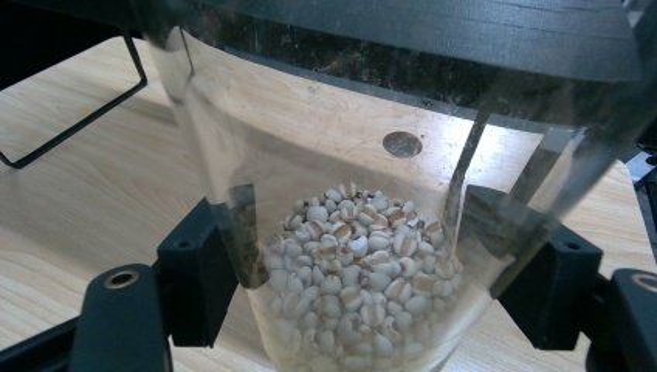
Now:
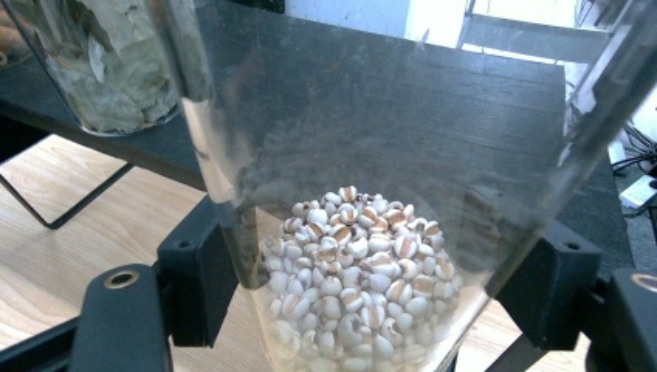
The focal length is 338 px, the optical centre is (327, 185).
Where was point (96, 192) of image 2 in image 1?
[66, 134]
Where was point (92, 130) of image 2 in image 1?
out of view
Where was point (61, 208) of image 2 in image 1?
[26, 149]
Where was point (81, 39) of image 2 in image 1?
out of view
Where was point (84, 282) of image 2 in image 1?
[47, 218]
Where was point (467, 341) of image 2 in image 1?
hidden
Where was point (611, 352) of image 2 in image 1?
on the gripper
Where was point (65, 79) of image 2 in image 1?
out of view
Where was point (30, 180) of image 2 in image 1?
out of view
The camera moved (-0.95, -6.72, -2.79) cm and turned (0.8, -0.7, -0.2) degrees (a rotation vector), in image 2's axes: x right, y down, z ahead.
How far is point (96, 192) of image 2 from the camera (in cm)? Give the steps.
Same point in image 1: (66, 134)
Lens distortion: small
Corrected for the turn = (66, 134) rotated by (-0.8, 0.7, 0.2) degrees = (73, 138)
Parallax in y = 138 - 192 = -54 px
Pixels from centre = 138 - 185 = -47 px
Depth = (focal length * move down - pixels from centre * move ahead) / parallax = (338 * (-6.72) - (-47) * (-2.79)) / (-54) = (-2271.36 - 131.13) / (-54) = -2402.49 / (-54) = 44.5 cm
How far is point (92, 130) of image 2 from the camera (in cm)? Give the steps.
Same point in image 1: out of view, so can't triangulate
Estimated depth ~ 18.4 cm
